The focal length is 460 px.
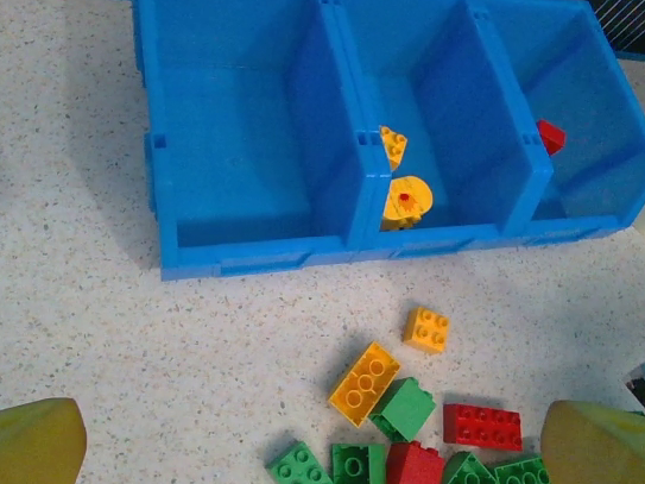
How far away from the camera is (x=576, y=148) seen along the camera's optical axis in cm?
52.8

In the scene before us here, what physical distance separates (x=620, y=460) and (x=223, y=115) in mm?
424

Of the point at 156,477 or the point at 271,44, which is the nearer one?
the point at 156,477

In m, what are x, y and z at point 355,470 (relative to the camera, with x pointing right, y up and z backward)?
(0.025, -0.174, -0.347)

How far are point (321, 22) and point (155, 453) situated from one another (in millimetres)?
357

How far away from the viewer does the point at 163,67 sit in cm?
44.1

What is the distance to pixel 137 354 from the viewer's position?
34.1 cm

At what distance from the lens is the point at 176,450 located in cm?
32.5

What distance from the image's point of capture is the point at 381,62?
1.646 feet

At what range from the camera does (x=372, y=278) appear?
0.429 metres

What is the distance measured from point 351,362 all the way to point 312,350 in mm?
35

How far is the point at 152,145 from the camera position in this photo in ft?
0.953

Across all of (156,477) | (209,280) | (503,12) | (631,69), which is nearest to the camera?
(156,477)

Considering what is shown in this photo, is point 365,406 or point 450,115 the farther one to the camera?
point 450,115

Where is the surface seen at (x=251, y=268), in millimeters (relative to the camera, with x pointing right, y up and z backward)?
(-57, -21, -367)

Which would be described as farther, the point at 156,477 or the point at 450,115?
the point at 450,115

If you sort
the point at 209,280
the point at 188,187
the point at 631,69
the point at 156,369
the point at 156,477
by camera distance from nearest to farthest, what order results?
the point at 156,477
the point at 156,369
the point at 209,280
the point at 188,187
the point at 631,69

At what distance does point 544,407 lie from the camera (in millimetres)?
435

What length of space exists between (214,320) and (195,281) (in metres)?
0.036

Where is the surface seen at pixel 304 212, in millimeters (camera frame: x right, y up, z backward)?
(-17, 27, -430)

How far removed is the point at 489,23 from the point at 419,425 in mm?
366

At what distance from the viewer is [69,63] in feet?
1.356

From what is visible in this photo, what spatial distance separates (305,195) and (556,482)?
36.4 cm
